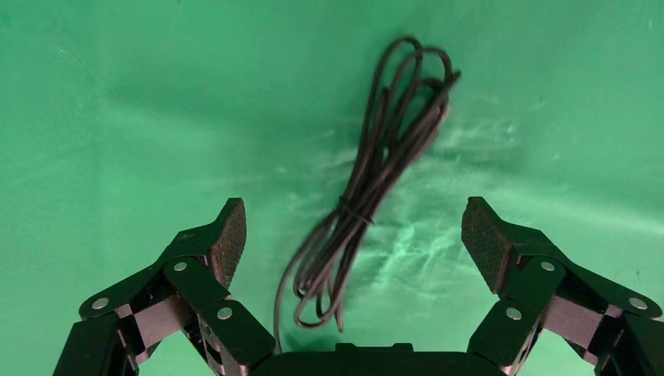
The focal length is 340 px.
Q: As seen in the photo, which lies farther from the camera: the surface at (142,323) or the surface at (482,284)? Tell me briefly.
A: The surface at (482,284), I'd say.
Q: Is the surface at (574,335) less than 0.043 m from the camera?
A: no
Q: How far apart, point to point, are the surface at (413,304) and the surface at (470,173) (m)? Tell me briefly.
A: Best guess: 0.083 m.
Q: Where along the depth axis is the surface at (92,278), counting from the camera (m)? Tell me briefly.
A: 0.184 m or so.
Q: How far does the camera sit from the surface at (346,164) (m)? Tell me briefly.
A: That's 0.171 m.
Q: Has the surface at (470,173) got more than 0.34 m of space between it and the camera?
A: no
